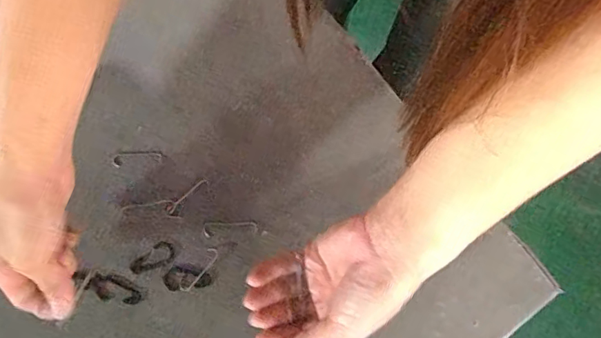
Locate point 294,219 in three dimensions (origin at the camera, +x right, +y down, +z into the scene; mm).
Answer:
(-5, 41, 405)

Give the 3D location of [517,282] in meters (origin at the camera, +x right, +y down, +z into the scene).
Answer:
(0.169, 0.090, 0.410)

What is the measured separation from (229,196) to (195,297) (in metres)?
0.085

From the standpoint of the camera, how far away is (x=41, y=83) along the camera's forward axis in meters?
0.268

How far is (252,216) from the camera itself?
15.90 inches

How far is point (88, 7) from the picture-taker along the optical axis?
10.88 inches

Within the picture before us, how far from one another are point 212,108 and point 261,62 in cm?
6.0

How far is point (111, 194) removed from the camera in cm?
39.8

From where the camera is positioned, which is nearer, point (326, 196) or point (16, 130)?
point (16, 130)

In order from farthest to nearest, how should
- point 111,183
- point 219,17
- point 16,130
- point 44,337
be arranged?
point 219,17, point 111,183, point 44,337, point 16,130

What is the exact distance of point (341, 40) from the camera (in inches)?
17.87

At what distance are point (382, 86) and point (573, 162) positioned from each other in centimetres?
19.7

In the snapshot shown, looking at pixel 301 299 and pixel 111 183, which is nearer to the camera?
pixel 301 299

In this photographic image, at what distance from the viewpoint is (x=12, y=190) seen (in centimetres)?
26.6

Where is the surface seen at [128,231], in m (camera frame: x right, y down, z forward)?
(-0.137, 0.050, 0.390)

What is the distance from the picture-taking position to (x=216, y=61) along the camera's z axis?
1.456ft

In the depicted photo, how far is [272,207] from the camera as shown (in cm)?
40.8

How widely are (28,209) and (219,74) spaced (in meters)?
0.216

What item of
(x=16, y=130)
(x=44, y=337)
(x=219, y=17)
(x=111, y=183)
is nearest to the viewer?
(x=16, y=130)

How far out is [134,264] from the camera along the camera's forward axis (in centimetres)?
38.1

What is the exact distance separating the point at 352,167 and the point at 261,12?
0.162 meters

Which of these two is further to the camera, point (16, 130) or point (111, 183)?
point (111, 183)

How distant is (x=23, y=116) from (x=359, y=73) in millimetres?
276
